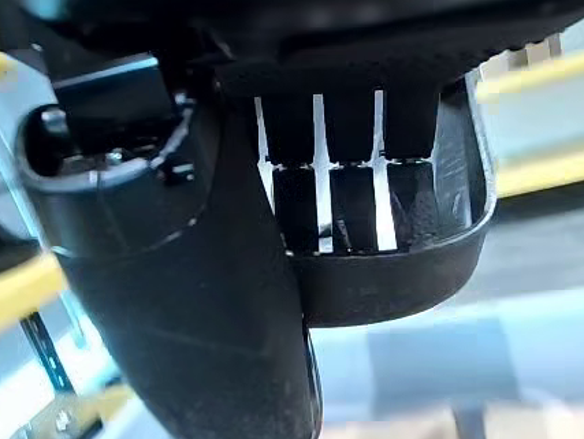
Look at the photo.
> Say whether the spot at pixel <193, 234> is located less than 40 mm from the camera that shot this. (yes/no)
No
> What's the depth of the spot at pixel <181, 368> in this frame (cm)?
About 7.6 cm
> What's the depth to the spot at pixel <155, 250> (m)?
About 0.063 m
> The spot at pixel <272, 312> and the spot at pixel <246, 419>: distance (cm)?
About 2.6 cm
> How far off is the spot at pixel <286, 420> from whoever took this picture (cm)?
About 8.7 cm
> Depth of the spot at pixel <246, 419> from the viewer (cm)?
About 8.4 cm
